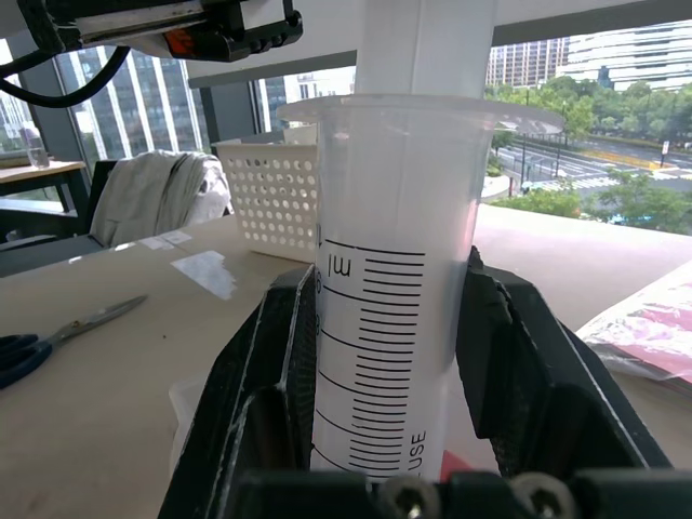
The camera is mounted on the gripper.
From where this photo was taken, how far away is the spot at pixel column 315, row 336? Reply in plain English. The spot at pixel column 315, row 336 sits about 95 millimetres away.
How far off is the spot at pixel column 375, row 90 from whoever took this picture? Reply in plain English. Depth: 83 millimetres.
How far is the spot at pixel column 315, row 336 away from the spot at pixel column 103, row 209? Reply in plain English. It's about 970 millimetres.
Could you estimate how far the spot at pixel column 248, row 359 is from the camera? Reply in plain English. I'd estimate 66 millimetres.
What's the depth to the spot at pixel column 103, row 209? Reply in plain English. The depth is 913 millimetres.
